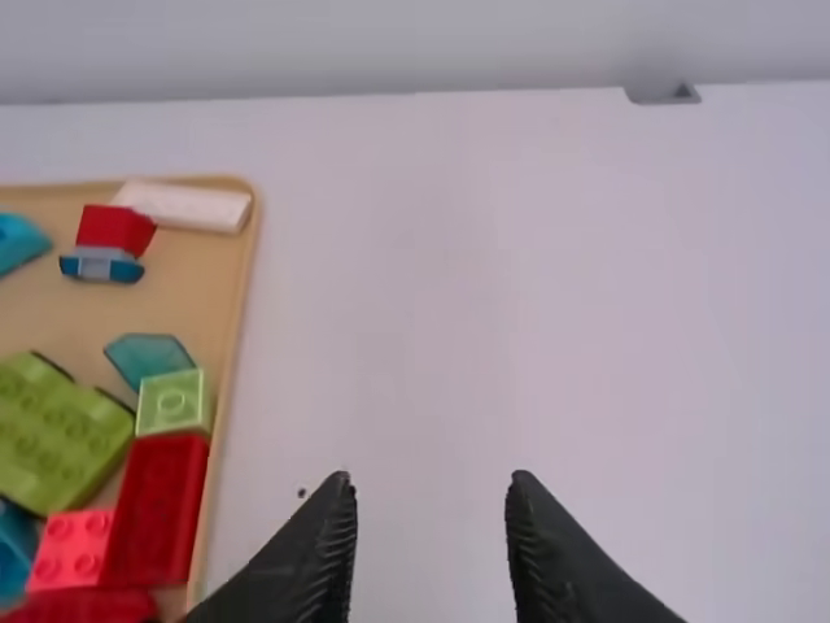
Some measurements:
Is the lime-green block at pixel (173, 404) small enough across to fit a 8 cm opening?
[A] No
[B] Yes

[B]

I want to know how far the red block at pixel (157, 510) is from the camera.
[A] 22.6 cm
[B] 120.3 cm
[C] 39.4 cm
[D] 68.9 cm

[A]

